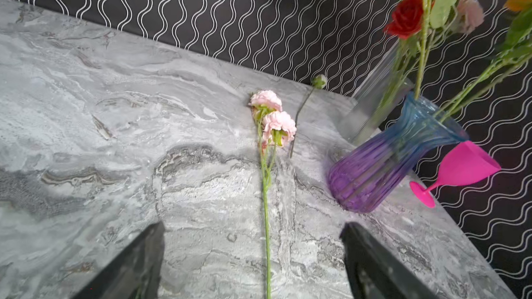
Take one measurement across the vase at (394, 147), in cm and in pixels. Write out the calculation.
Physical size ≈ 21.4 cm
Opposite edges: (332, 194), (435, 118)
Size in the image = √((435 - 332)² + (194 - 118)²) = 128 px
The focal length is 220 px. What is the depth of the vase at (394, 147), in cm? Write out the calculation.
Depth = focal length × physical size / size in the image = 220 × 21.4 / 128 = 36.8 cm
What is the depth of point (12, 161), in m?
0.252
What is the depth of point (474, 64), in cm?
62.5
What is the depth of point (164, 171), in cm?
32.5
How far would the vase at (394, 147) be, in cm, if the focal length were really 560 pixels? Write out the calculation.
Depth = focal length × physical size / size in the image = 560 × 21.4 / 128 = 93.6 cm
